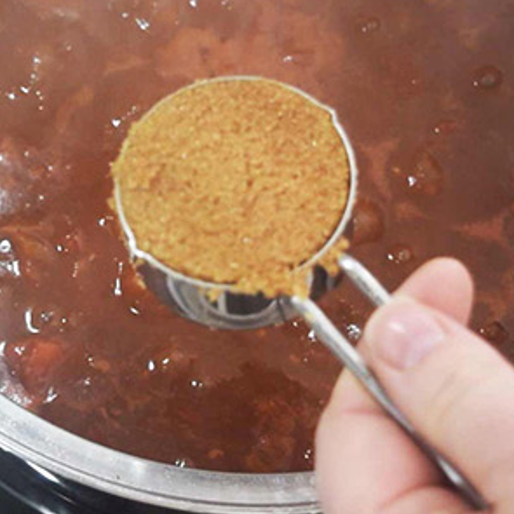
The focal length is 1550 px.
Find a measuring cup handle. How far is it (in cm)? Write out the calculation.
Pixel: (368, 375)
Edge pixels: (338, 262), (478, 509)
Span in the image = √((478 − 338)² + (509 − 262)²) = 284 px
Actual span ≈ 6.6 cm
Depth = focal length × actual span / span in the image = 1550 × 6.6 / 284 = 36.0 cm
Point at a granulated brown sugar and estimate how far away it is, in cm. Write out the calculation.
Pixel: (234, 183)
Edge pixels: (112, 164), (345, 201)
Span in the image = √((345 − 112)² + (201 − 164)²) = 236 px
Actual span ≈ 6.2 cm
Depth = focal length × actual span / span in the image = 1550 × 6.2 / 236 = 40.7 cm
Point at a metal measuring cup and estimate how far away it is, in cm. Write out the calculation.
Pixel: (290, 307)
Edge pixels: (147, 112), (485, 502)
Span in the image = √((485 − 147)² + (502 − 112)²) = 516 px
Actual span ≈ 13.6 cm
Depth = focal length × actual span / span in the image = 1550 × 13.6 / 516 = 40.9 cm
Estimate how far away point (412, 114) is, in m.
0.498
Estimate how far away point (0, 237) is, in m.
0.488
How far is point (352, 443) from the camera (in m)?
0.355
